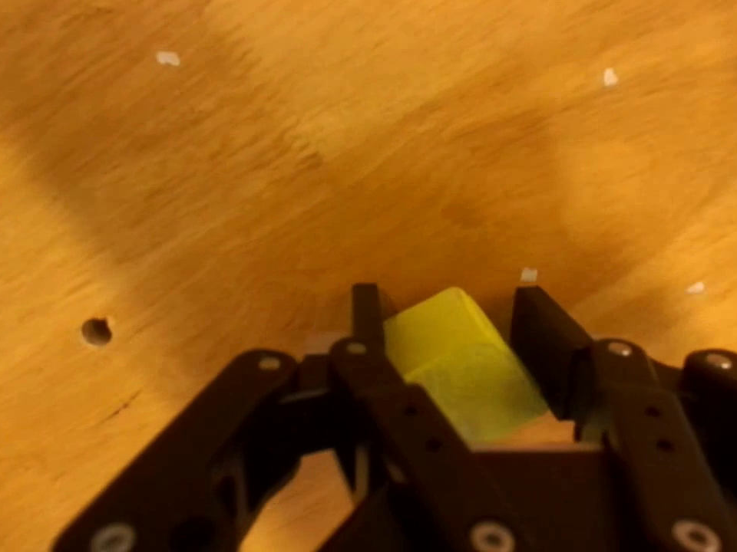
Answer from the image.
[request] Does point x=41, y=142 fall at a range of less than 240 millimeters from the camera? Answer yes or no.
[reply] Yes
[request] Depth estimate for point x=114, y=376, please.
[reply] It's 185 millimeters away.
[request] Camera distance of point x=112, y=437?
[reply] 190 millimeters, roughly.
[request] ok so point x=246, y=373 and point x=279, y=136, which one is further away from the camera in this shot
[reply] Point x=279, y=136 sits farther back.
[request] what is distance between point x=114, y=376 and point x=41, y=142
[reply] Roughly 77 millimeters.
